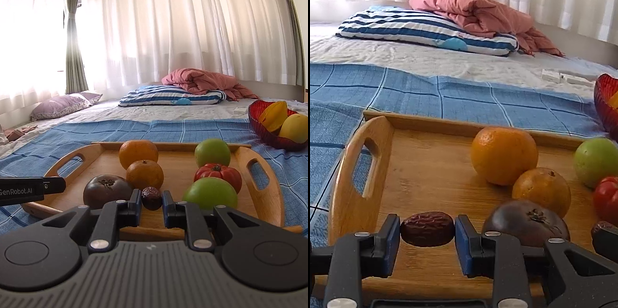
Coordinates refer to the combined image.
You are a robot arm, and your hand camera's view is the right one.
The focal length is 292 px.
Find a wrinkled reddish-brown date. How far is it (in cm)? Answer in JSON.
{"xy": [427, 234], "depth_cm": 13.9}
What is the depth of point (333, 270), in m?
0.075
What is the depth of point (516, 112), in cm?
50.3
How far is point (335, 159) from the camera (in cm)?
30.2
